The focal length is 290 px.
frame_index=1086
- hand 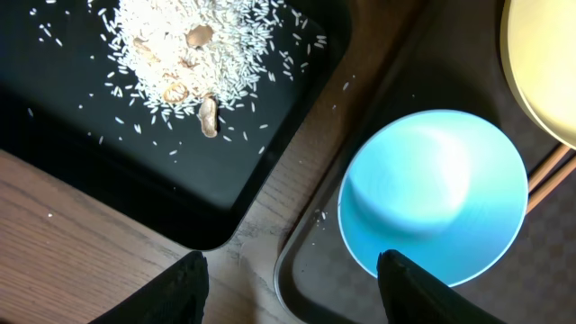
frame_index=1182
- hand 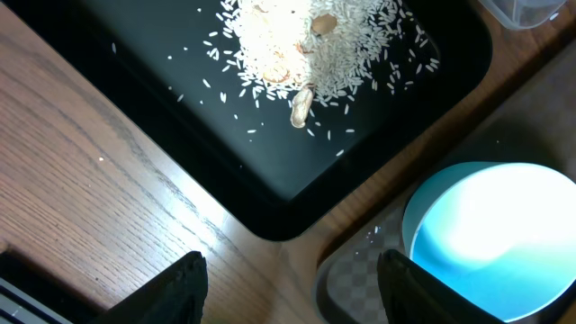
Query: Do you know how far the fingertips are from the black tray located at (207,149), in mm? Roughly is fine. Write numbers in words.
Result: one hundred forty-two millimetres
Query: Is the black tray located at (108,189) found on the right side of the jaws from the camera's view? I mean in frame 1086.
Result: no
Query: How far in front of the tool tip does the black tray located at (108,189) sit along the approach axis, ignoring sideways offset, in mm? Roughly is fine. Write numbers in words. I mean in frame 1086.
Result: one hundred three millimetres
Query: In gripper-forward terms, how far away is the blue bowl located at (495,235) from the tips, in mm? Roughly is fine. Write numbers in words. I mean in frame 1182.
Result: one hundred fourteen millimetres
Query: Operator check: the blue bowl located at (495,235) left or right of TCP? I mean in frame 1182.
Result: right
